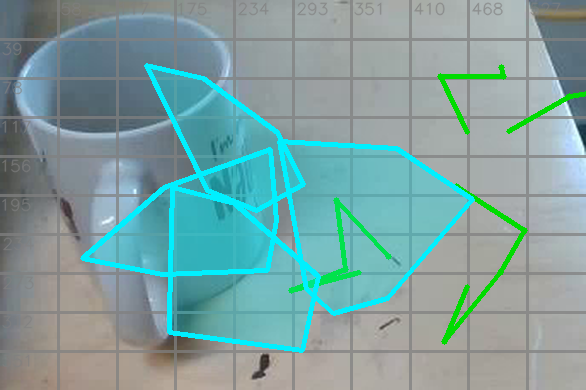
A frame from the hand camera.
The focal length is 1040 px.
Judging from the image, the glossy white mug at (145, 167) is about 12 centimetres long.
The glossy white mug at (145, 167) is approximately 8 centimetres in width.
